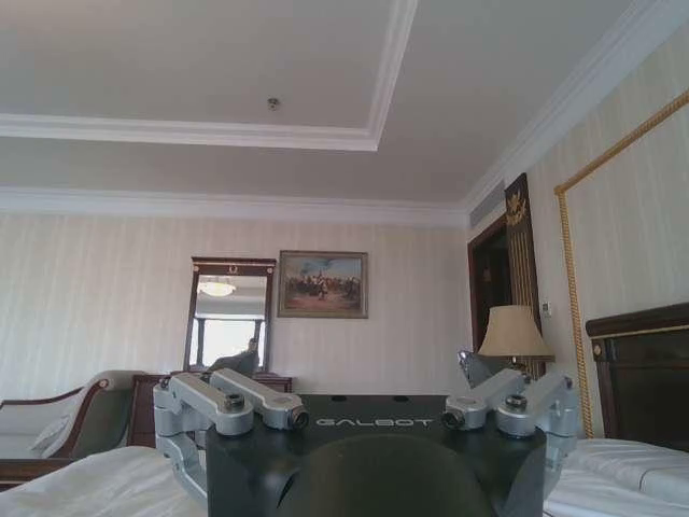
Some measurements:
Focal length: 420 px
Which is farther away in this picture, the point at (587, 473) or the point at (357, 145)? the point at (357, 145)
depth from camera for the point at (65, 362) 11.3 ft
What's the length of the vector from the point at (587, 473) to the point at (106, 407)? 9.6 ft
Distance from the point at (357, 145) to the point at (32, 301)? 9.9 ft
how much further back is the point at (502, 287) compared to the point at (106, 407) 2.5 ft
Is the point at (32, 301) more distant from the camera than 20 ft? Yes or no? no
